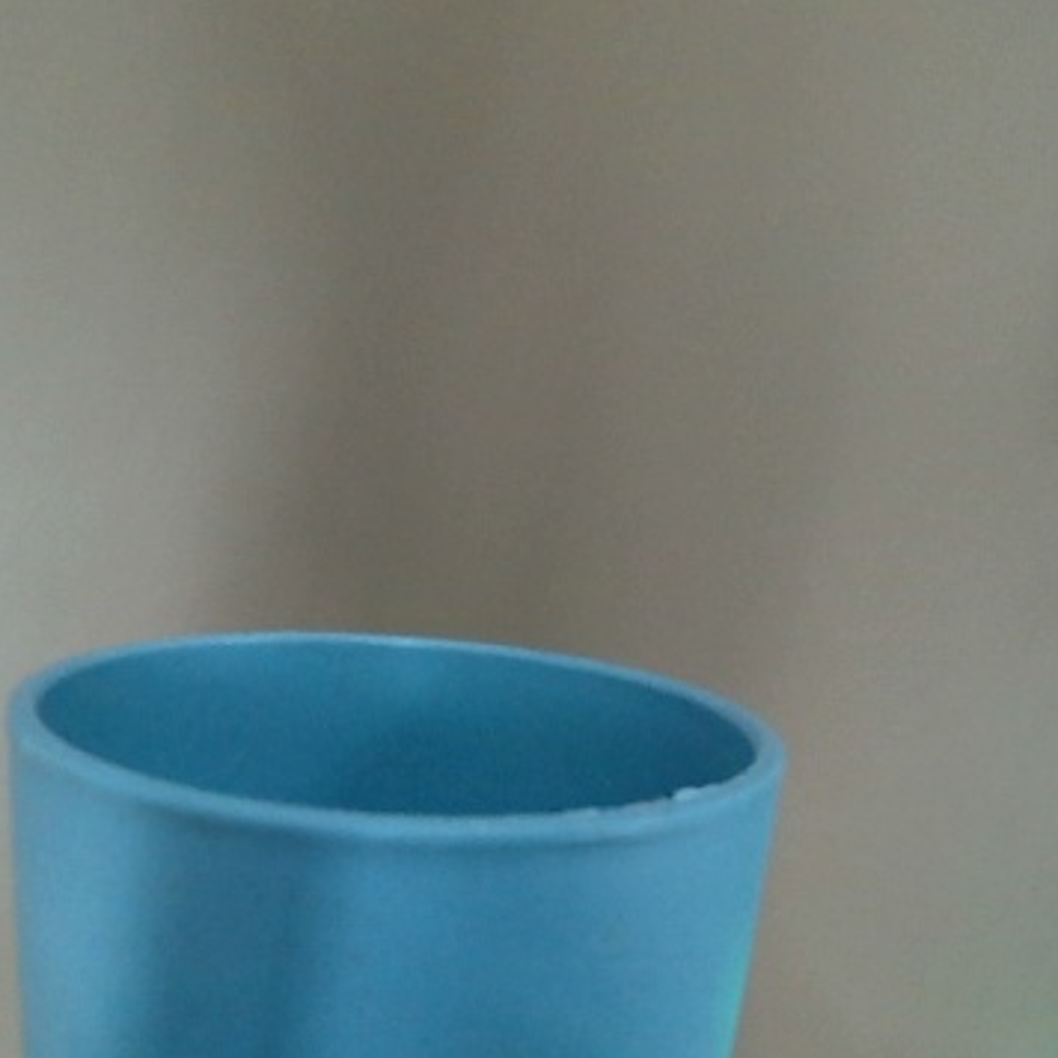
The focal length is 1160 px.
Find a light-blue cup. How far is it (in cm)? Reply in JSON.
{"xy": [384, 910], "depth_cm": 12.4}
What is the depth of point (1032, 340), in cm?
56.7
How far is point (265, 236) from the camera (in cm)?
45.9
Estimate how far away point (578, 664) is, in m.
0.206
